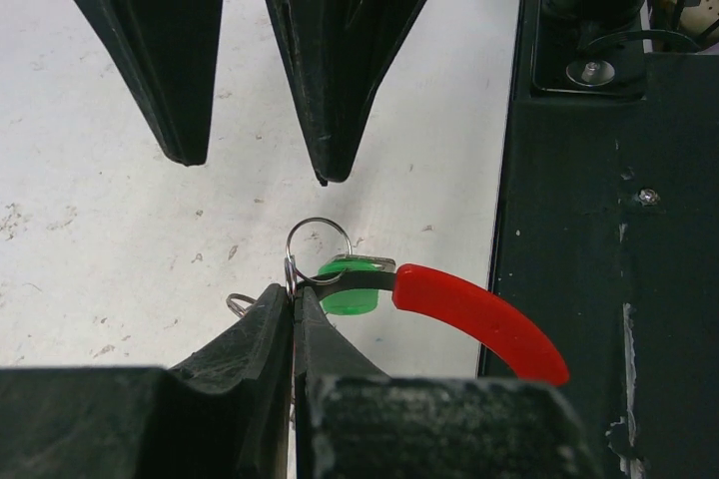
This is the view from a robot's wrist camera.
sideways offset the green key vs gripper
No need to be exact. About 2 cm right, I think.
